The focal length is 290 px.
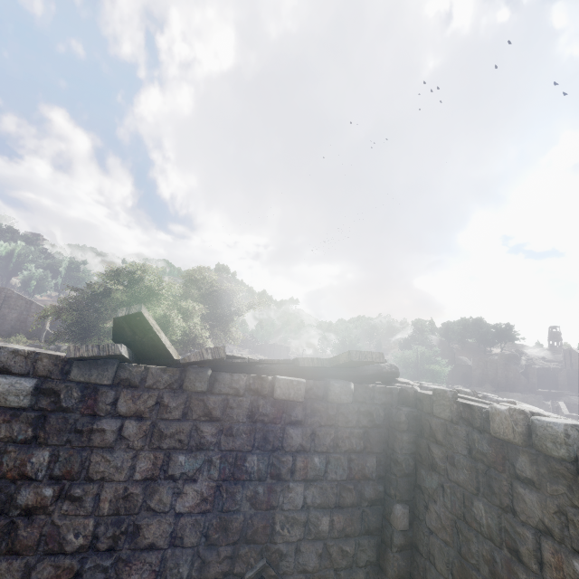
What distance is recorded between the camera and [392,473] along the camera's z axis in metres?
5.04

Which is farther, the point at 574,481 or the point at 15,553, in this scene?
the point at 15,553

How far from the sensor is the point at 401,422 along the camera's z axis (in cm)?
516

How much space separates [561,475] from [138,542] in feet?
17.3

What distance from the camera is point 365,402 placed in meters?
5.39

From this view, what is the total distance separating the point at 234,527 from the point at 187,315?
15.6m

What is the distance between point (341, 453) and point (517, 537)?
241 cm

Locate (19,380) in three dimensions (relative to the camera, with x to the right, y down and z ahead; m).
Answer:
(-3.58, 1.20, 3.84)

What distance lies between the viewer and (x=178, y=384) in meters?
4.51

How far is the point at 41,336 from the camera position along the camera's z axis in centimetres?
3547

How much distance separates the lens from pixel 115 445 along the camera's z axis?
411 centimetres

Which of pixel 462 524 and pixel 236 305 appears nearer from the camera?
pixel 462 524

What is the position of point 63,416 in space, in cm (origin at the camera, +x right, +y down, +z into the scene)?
(-312, 175, 400)

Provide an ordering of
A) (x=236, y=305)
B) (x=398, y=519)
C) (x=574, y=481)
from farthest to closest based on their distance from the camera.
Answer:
1. (x=236, y=305)
2. (x=398, y=519)
3. (x=574, y=481)

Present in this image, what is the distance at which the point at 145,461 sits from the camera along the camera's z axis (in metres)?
4.18

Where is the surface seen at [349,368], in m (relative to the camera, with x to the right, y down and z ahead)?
(1.24, 1.64, 5.99)

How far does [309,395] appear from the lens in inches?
201

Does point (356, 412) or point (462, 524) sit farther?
point (356, 412)

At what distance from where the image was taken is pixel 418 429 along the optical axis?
5.17m

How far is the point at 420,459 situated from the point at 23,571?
573 cm

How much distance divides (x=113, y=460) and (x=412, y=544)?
4871 millimetres

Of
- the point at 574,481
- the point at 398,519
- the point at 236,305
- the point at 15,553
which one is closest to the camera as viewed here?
the point at 574,481

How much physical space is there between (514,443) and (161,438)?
4724mm
